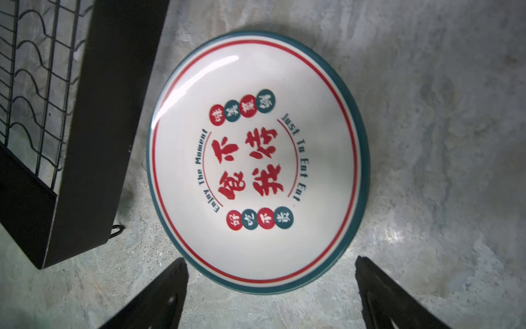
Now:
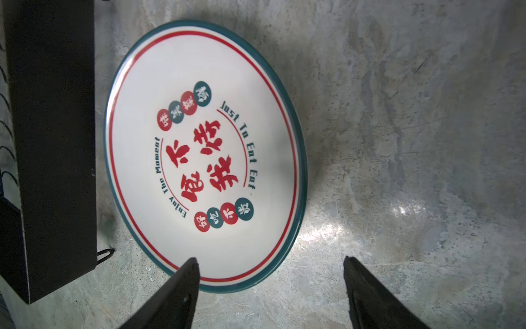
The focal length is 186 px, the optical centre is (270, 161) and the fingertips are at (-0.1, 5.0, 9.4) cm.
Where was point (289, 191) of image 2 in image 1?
[341, 212]
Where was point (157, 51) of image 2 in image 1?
[230, 53]
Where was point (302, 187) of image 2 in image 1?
[358, 211]
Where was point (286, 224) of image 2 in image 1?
[331, 242]
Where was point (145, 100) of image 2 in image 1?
[203, 93]
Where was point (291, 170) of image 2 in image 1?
[347, 192]
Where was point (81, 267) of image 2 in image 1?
[96, 240]
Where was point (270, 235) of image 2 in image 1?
[307, 248]
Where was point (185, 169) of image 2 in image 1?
[228, 166]
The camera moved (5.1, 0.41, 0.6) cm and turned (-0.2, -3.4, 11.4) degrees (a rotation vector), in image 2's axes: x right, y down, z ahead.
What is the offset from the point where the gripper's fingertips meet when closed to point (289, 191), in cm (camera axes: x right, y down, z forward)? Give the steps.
Match in image 1: (341, 212)
Lens distortion: small
Corrected for the turn = (341, 212) rotated by (0.2, 3.4, -11.4) degrees = (363, 196)
Disparity in x = 363 - 289 = 74 px
Pixels from centre = 363 - 270 = 93 px
Depth = (focal length * move right - pixels from centre * move ahead) / disparity = (186 * 5.1 - 93 * 0.6) / 74 = (948.6 - 55.8) / 74 = 892.8 / 74 = 12.1 cm
Right of the camera ~ 1.3 cm
Down from the camera ~ 1.8 cm
Offset = (right, down, depth) - fingertips = (1.3, 1.8, 12.1) - (-0.1, 5.0, 9.4) = (1.4, -3.2, 2.7) cm
Would closing now pinch that exact spot? no
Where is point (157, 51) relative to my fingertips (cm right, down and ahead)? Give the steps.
Match in image 1: (230, 53)
Lens distortion: small
Corrected for the turn = (230, 53) rotated by (0.2, 3.4, -11.4) degrees = (221, 63)
Disparity in x = 221 - 157 = 64 px
Pixels from centre = 221 - 270 = -49 px
Depth = (focal length * move right - pixels from centre * move ahead) / disparity = (186 * 5.1 - (-49) * 0.6) / 64 = (948.6 - (-29.4)) / 64 = 978 / 64 = 15.3 cm
Right of the camera ~ -9.3 cm
Down from the camera ~ -8.5 cm
Offset = (right, down, depth) - fingertips = (-9.3, -8.5, 15.3) - (-0.1, 5.0, 9.4) = (-9.2, -13.5, 5.9) cm
Would closing now pinch that exact spot? no
